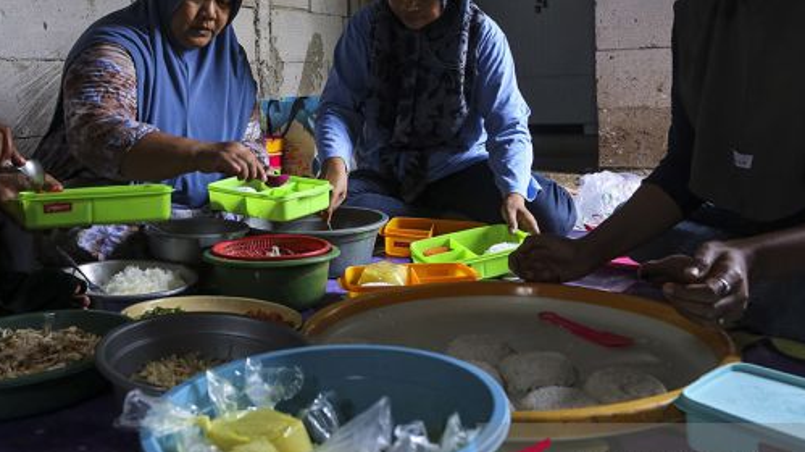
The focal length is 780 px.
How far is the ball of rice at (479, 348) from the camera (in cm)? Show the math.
Edge pixels: (450, 342), (508, 355)
Physical size ≈ 9.0 cm
Apparent size = √((508 − 450)² + (355 − 342)²) = 59 px
Distance from the camera = focal length × physical size / apparent size = 780 × 9.0 / 59 = 119.0 cm
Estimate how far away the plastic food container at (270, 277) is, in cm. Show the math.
Edge pixels: (203, 280), (329, 280)
Physical size ≈ 25.6 cm
Apparent size = 329 − 203 = 126 px
Distance from the camera = focal length × physical size / apparent size = 780 × 25.6 / 126 = 158.5 cm
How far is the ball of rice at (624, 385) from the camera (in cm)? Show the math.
Edge pixels: (582, 389), (660, 380)
Physical size ≈ 10.2 cm
Apparent size = √((660 − 582)² + (389 − 380)²) = 79 px
Distance from the camera = focal length × physical size / apparent size = 780 × 10.2 / 79 = 100.7 cm
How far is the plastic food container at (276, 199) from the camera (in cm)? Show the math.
Edge pixels: (209, 201), (330, 198)
Physical size ≈ 29.8 cm
Apparent size = √((330 − 209)² + (201 − 198)²) = 121 px
Distance from the camera = focal length × physical size / apparent size = 780 × 29.8 / 121 = 192.1 cm
